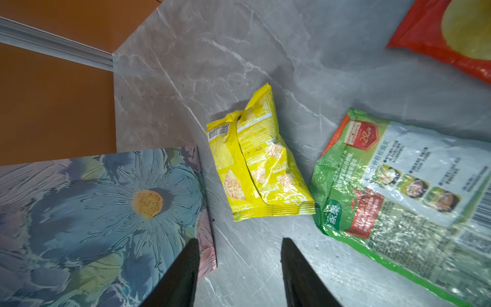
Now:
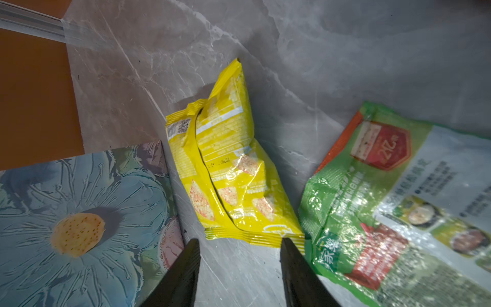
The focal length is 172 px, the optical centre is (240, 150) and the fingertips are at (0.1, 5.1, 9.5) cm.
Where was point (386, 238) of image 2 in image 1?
[370, 197]
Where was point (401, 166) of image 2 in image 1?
[374, 146]
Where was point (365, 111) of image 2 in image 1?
[351, 114]
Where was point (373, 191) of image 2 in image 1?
[359, 165]
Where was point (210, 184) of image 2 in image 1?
[245, 168]
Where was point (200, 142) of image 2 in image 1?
[240, 137]
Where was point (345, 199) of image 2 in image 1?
[342, 173]
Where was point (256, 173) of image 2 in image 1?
[280, 156]
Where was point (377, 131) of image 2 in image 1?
[358, 126]
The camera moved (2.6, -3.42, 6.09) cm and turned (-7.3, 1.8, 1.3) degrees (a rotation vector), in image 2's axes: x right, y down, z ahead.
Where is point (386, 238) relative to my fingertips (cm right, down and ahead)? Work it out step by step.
Same point in image 1: (370, 197)
Lens distortion: small
Without the rotation = (370, 197) rotated by (7.3, -1.8, -1.3) degrees = (359, 171)
Shift in y = 171 - 238 = -67 px
Pixels from centre = 171 - 150 = 21 px
Depth = (focal length * move down - pixels from centre * move ahead) / shift = (172 * (-3.42) - 21 * 6.09) / (-67) = (-588.24 - 127.89) / (-67) = -716.13 / (-67) = 10.7 cm
Right of the camera: about 9.1 cm
Down from the camera: about 5.1 cm
Offset = (right, down, depth) - fingertips = (9.1, 5.1, 10.7) - (0.1, 5.1, 9.5) = (9.0, 0.0, 1.2) cm
Is that point where the fingertips would close? no
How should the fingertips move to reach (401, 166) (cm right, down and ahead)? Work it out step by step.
Same point in image 1: (374, 146)
Lens distortion: small
Without the rotation = (374, 146) rotated by (7.3, -1.8, -1.3) degrees = (367, 121)
Shift in y = 121 - 166 = -45 px
Pixels from centre = 121 - 150 = -29 px
Depth = (focal length * move down - pixels from centre * move ahead) / shift = (172 * (-3.42) - (-29) * 6.09) / (-45) = (-588.24 - (-176.61)) / (-45) = -411.63 / (-45) = 9.1 cm
Right of the camera = (x - centre x) * depth / focal length = (401 - 240) * 9.1 / 172 = 8.5 cm
Down from the camera = (y - centre y) * depth / focal length = (166 - 150) * 9.1 / 172 = 0.8 cm
Offset = (right, down, depth) - fingertips = (8.5, 0.8, 9.1) - (0.1, 5.1, 9.5) = (8.4, -4.3, -0.4) cm
Is that point where the fingertips would close? no
